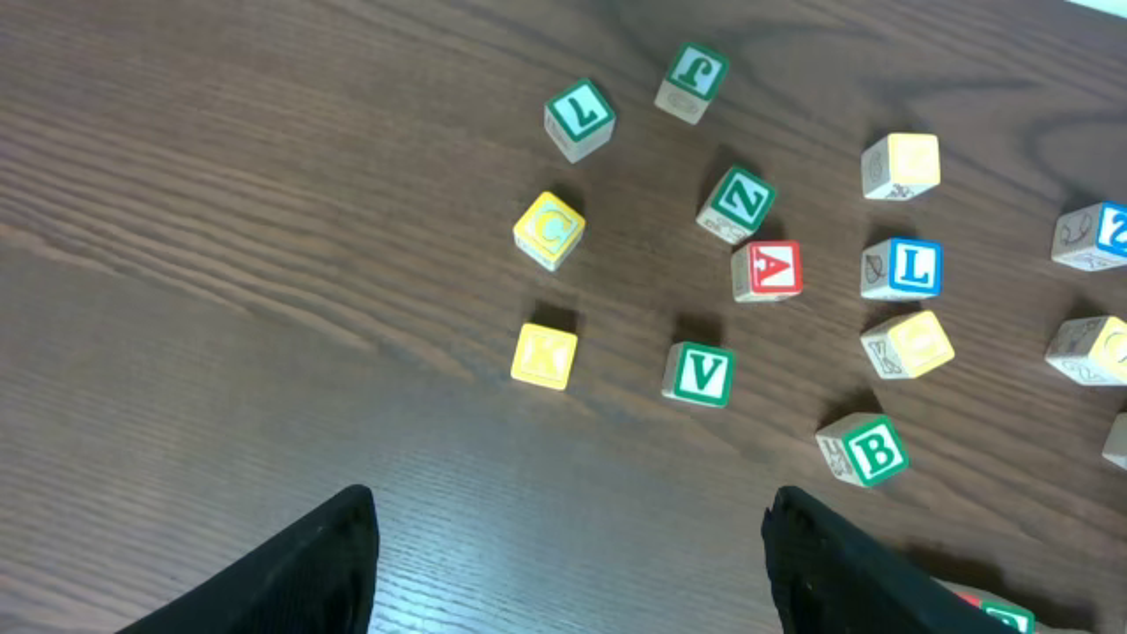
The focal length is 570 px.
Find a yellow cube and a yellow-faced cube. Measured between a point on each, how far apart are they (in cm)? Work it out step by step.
Yellow cube: at (906, 344), depth ≈ 31.6 cm
Yellow-faced cube: at (550, 228), depth ≈ 31.4 cm
Gap across the image ≈ 20.8 cm
Depth gap = 31.6 - 31.4 = 0.2 cm
Total distance = √(gap across the image² + depth gap²) = √(20.8² + 0.2²) = 20.8 cm
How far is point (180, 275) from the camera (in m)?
0.33
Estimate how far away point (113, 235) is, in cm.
33.2
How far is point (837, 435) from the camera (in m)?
0.31
